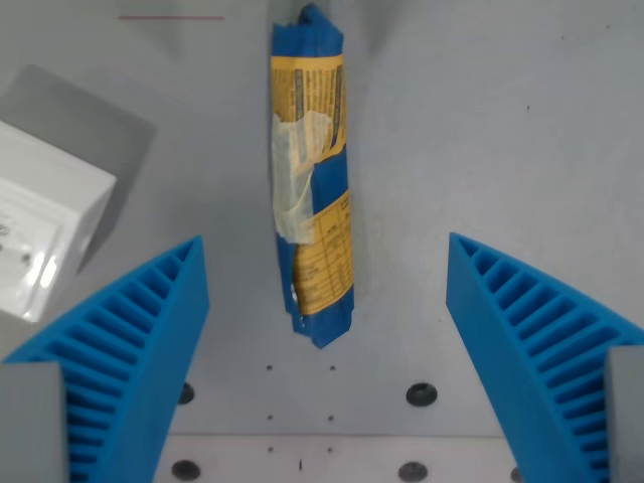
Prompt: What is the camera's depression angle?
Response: 64 degrees

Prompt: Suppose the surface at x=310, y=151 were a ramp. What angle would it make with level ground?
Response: 30 degrees

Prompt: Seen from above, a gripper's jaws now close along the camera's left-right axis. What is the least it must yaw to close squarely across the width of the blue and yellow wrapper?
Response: 3 degrees

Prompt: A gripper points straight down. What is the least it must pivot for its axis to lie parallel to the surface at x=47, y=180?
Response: 2 degrees

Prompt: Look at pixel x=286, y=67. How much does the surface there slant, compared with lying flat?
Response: 52 degrees

